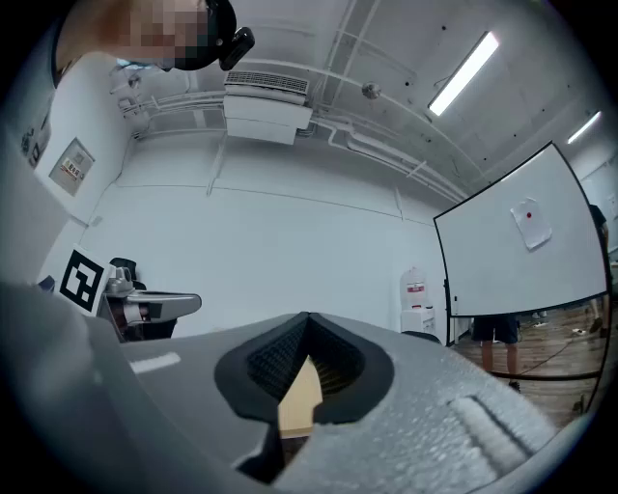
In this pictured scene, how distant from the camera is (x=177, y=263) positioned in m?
1.023

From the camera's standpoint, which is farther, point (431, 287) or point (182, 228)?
point (431, 287)

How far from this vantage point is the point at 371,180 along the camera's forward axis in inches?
75.55

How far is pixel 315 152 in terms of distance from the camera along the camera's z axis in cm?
182.1

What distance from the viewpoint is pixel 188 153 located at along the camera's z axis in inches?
52.73

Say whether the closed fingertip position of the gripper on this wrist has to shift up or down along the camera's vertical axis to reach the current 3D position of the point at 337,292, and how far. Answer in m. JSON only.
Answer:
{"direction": "down", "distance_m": 0.417}

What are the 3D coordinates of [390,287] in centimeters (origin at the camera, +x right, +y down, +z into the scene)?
(89.3, 49.6, 147.7)

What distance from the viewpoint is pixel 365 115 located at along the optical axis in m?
1.646

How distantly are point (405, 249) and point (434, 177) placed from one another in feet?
4.281

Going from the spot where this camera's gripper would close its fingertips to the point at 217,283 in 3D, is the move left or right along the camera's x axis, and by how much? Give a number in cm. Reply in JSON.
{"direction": "left", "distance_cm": 76.9}

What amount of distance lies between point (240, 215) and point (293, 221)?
0.507 metres

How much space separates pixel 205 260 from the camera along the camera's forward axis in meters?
1.107

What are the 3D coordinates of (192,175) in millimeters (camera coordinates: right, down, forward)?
(-1309, -752, 1278)

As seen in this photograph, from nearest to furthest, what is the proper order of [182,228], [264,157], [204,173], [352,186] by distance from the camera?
[182,228] → [204,173] → [264,157] → [352,186]

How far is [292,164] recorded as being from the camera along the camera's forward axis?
1649mm

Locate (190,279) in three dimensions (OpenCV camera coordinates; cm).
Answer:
(-102.2, 31.3, 102.4)

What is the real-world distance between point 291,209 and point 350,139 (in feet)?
3.518

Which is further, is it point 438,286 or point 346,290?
point 438,286

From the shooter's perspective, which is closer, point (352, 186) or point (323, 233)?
point (323, 233)

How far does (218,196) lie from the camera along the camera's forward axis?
4.276 ft

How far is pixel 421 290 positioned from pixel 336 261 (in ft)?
3.247

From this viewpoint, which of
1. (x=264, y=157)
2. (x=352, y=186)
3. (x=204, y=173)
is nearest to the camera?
(x=204, y=173)

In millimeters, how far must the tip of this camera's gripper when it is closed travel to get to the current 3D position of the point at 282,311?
1189

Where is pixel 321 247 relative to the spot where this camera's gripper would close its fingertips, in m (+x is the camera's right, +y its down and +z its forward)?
(0.110, -0.007, 1.305)

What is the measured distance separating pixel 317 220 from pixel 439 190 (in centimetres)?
225.6

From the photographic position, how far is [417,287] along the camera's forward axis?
1.322 meters

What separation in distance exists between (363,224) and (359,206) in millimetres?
233
